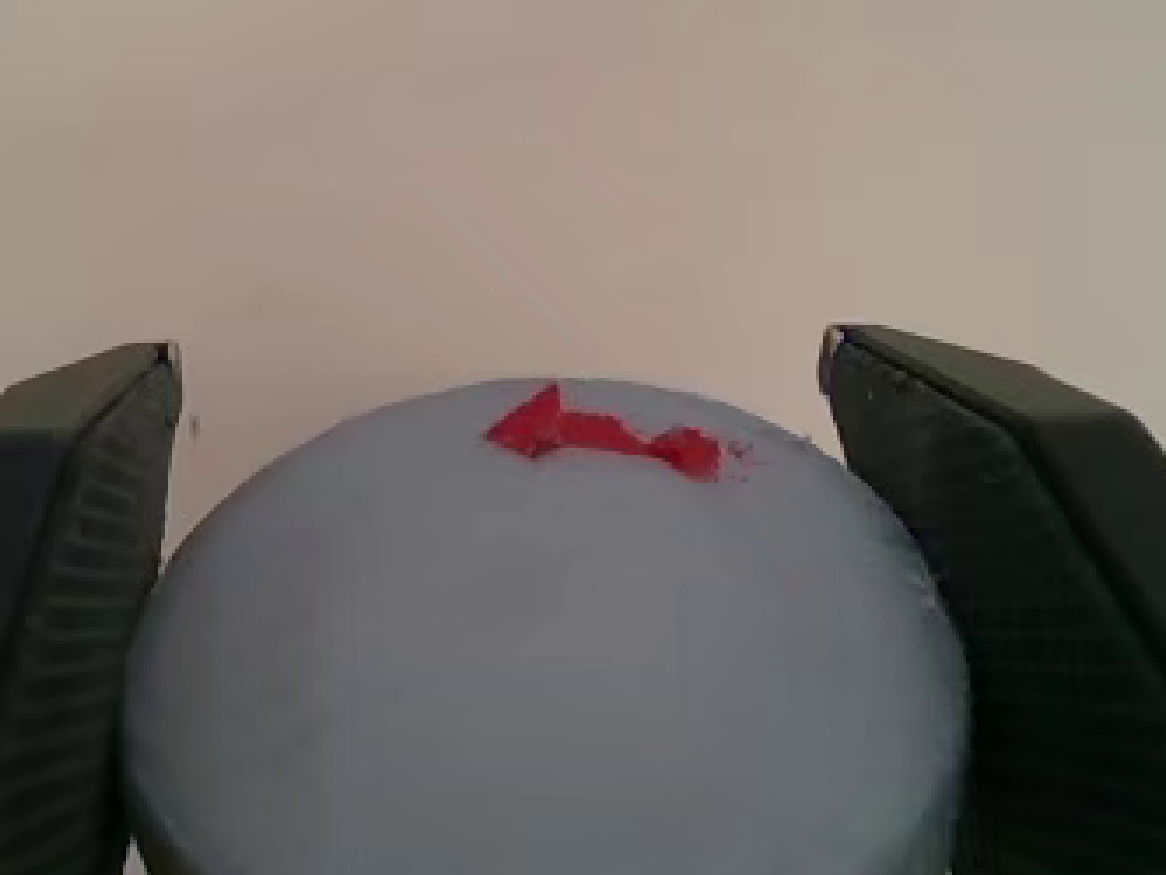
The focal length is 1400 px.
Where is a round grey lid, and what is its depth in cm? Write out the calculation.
Location: (544, 743)
Edges: (127, 750), (964, 750)
Span in the image = 964 − 127 = 837 px
Actual span ≈ 4.3 cm
Distance = focal length × actual span ÷ span in the image = 1400 × 4.3 ÷ 837 = 7.2 cm
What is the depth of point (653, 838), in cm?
6.5
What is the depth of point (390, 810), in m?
0.067
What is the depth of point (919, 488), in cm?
8.5
